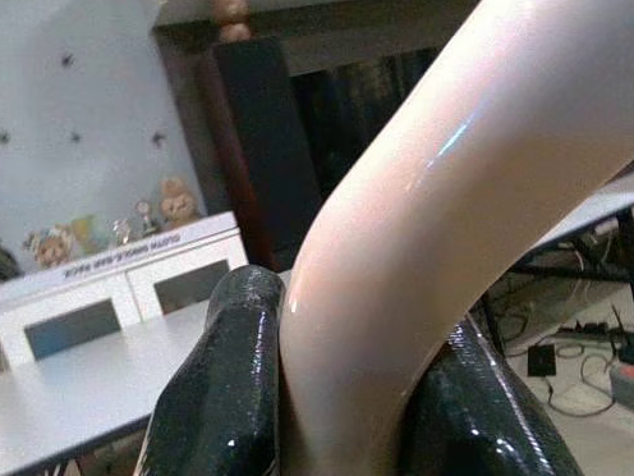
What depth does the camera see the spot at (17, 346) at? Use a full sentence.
Relative to the camera, the spot at (17, 346) sits at a depth of 109.7 centimetres.
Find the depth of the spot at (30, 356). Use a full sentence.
The camera is separated from the spot at (30, 356) by 110.7 centimetres.
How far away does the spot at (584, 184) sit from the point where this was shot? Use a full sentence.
The distance between the lens and the spot at (584, 184) is 6.7 centimetres.
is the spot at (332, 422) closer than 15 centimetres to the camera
yes
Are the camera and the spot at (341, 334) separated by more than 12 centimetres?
no
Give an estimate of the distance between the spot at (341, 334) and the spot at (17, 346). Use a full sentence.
The spot at (17, 346) lies at a distance from the spot at (341, 334) of about 125.2 centimetres.
